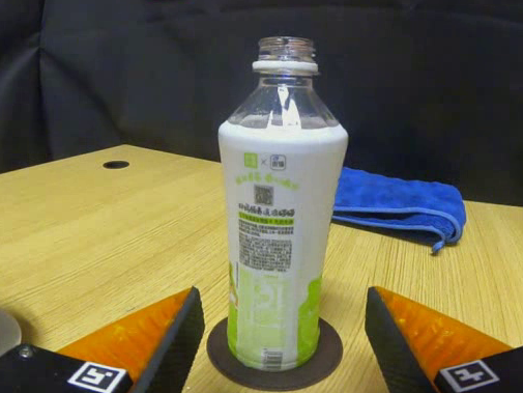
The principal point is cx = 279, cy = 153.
Report x, y, z in millimeters for the bottle, relative to the camera, with axes x forward, y left, z up.
Answer:
(119, 0, 7)
